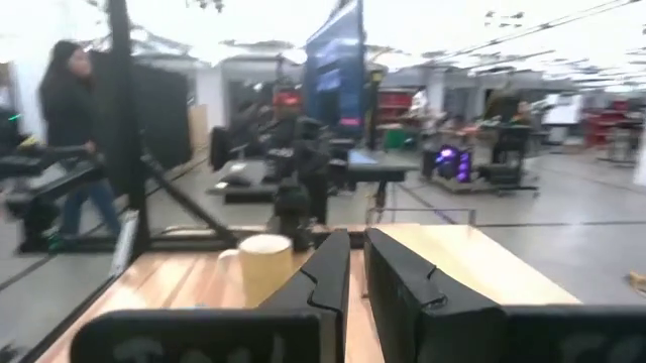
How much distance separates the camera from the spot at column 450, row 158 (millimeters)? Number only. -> 4736
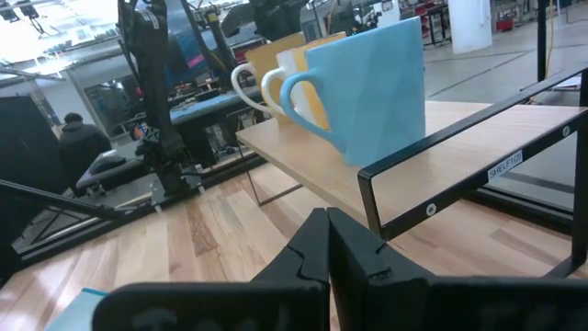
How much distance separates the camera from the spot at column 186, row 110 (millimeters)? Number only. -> 1125
